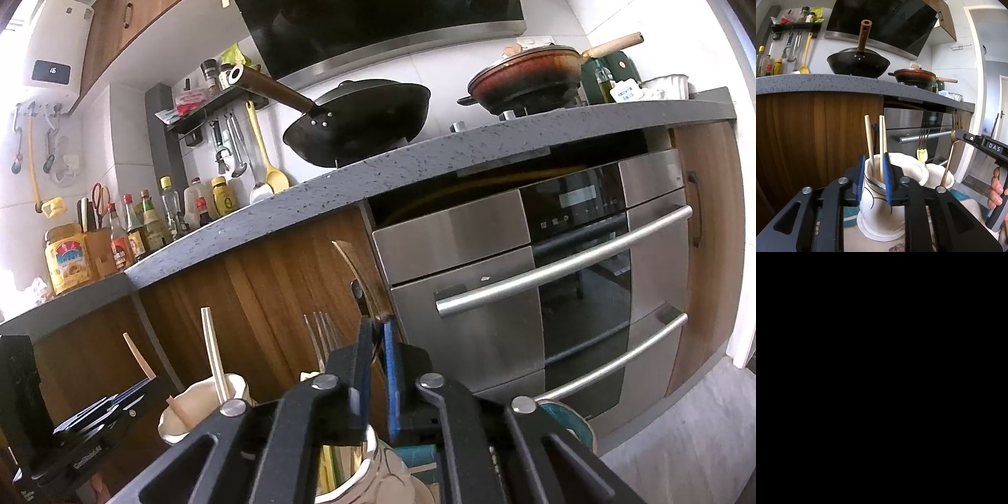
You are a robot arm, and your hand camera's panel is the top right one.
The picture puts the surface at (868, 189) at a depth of 5 inches.
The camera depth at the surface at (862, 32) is 12 inches.
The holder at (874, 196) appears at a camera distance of 5 inches.
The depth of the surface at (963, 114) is 31 inches.
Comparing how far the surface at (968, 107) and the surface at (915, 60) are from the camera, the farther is the surface at (915, 60).
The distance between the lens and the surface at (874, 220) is 5 inches.
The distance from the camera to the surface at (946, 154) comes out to 30 inches.
